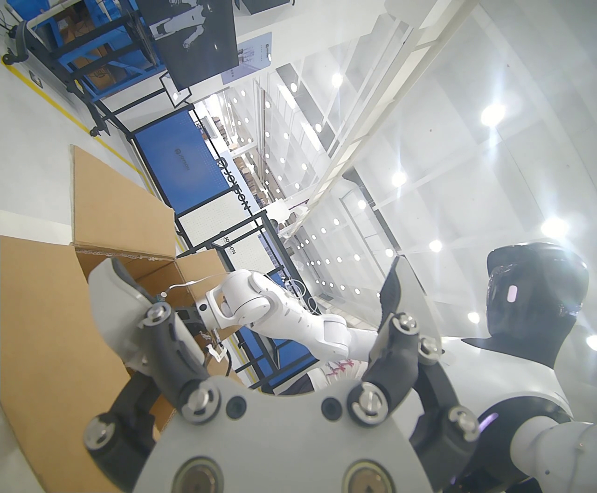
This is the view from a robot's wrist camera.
Compute the depth of the spot at (286, 157) in camera coordinates.
=> 6.21 m
Is it the spot at (163, 253) or the spot at (93, 196) that's farther from the camera?
=> the spot at (163, 253)
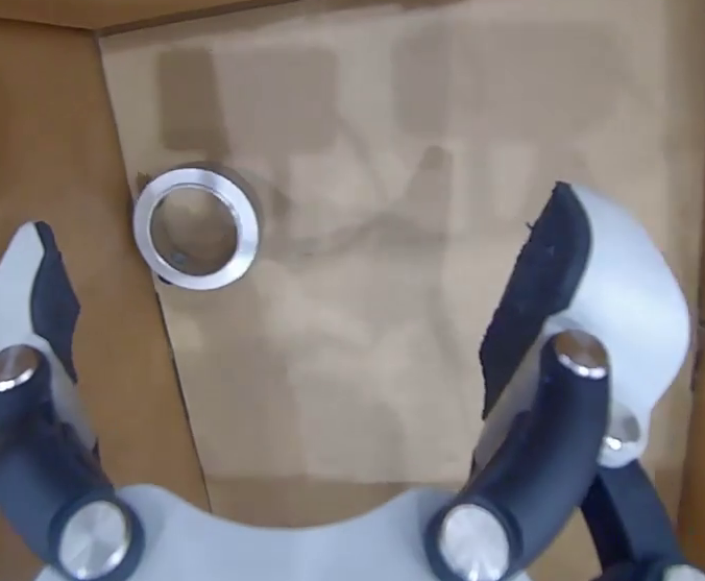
Compute the depth of the spot at (408, 393) in camera coordinates.
=> 0.23 m
Is it the spot at (634, 394) or the spot at (679, 160) that's farther from the camera?
=> the spot at (679, 160)
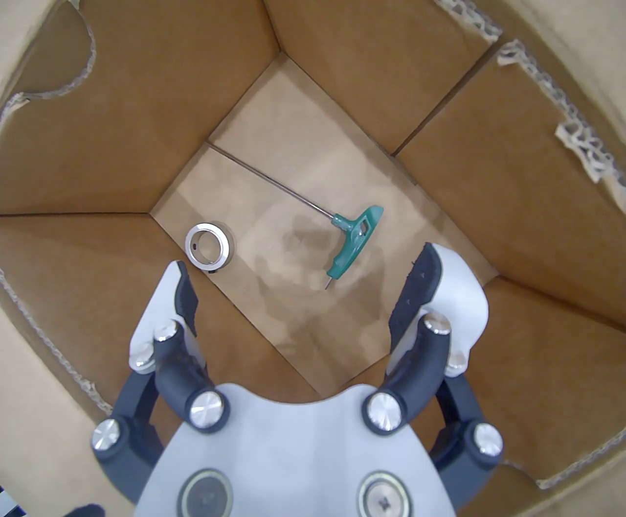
Compute the depth of the spot at (185, 124) in camera coordinates.
=> 0.20 m
Is it the spot at (93, 221) or the box walls @ (342, 49) that's farther from the camera?
=> the spot at (93, 221)
